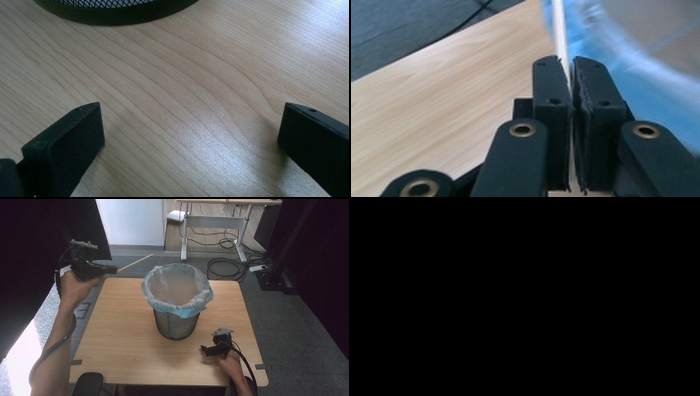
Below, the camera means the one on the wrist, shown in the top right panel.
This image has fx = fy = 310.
Which lies at a shorter distance from the camera: the surface at (443, 2) or the surface at (472, 45)?
A) the surface at (443, 2)
B) the surface at (472, 45)
=> B
Okay, how far behind the surface at (689, 35) does the surface at (485, 111) sit?
A) 15.1 cm
B) 10.2 cm
=> A
The surface at (638, 89) and the surface at (436, 164): how much farther off is the second one?
A) 16.6 cm
B) 23.3 cm
=> B
Distance between the surface at (443, 2) and the surface at (472, 45) please
A) 103.4 cm
B) 69.7 cm
=> A
Estimate the distance from the camera to the surface at (407, 40).
A) 220.6 cm
B) 134.3 cm
=> B
How far do you reckon the surface at (436, 164) is from the surface at (485, 111)?
A) 7.1 cm
B) 15.5 cm
C) 4.8 cm
D) 10.5 cm
=> D
